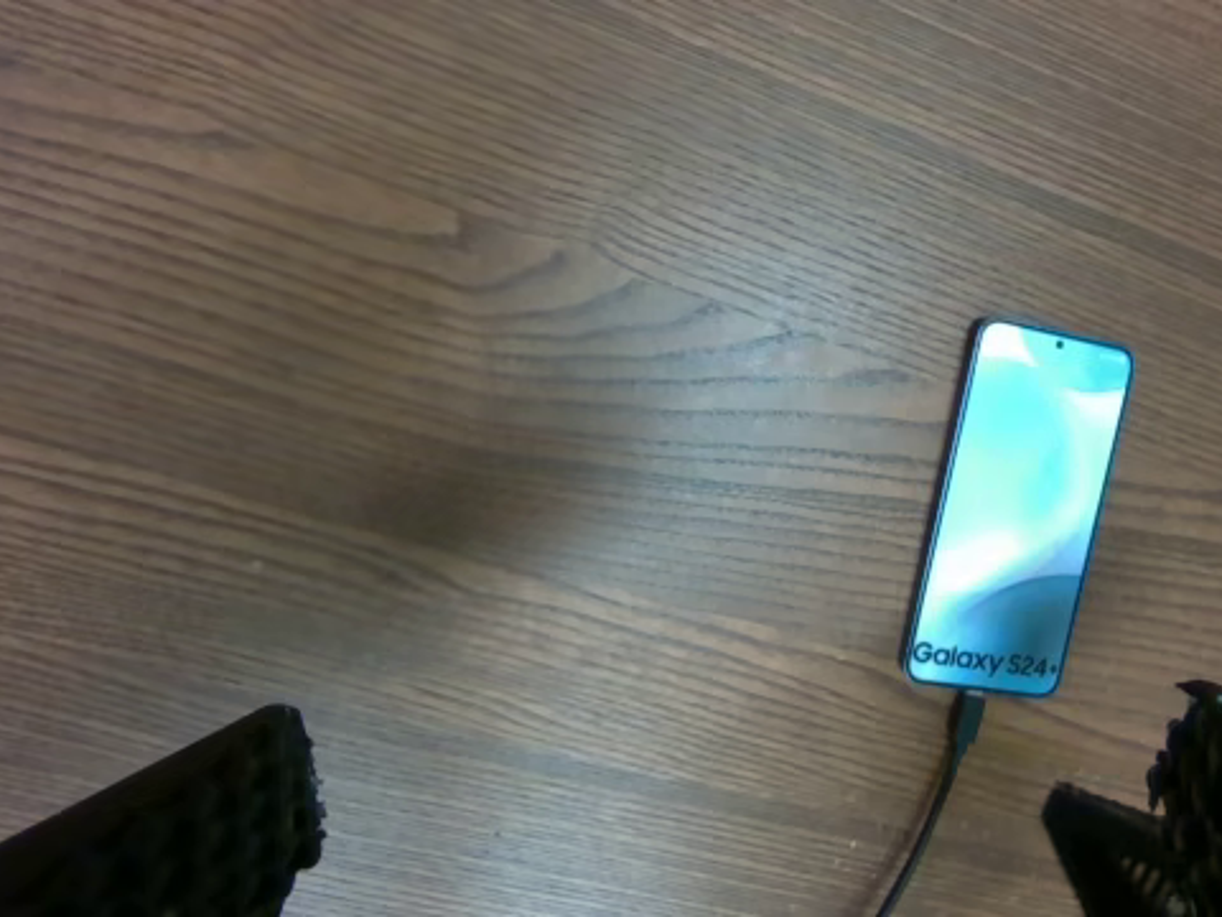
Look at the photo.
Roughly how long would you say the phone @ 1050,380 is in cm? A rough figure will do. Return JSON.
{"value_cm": 16}
